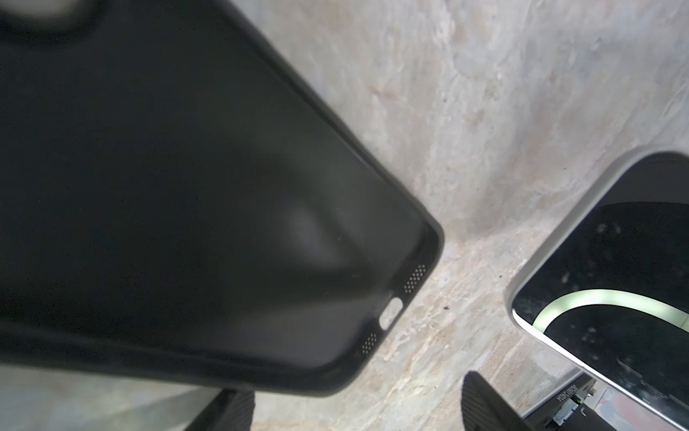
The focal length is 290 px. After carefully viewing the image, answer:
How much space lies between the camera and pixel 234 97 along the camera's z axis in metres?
0.064

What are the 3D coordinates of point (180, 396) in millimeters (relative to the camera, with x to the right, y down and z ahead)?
(-49, 51, 86)

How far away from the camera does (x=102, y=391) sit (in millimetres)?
74

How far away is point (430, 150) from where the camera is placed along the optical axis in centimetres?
9.7

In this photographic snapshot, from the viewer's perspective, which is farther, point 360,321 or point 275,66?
point 360,321

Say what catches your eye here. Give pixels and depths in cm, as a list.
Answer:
- tilted matte black phone case [178, 183]: 6.6 cm

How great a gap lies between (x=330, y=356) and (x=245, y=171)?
0.247ft

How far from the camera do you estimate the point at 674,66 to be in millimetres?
162

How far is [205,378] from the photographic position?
3.37 inches

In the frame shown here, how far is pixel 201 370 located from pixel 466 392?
0.081 meters

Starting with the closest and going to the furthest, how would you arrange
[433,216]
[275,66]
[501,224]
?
[275,66]
[433,216]
[501,224]

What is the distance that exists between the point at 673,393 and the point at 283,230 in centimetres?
14.2

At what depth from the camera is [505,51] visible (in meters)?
0.096

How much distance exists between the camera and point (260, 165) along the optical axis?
0.237ft

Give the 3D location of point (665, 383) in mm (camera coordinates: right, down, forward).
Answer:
(111, 54, 91)

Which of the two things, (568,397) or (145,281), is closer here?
(145,281)

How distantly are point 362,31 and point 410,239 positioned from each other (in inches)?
2.61

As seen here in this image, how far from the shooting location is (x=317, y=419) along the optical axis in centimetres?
12.3
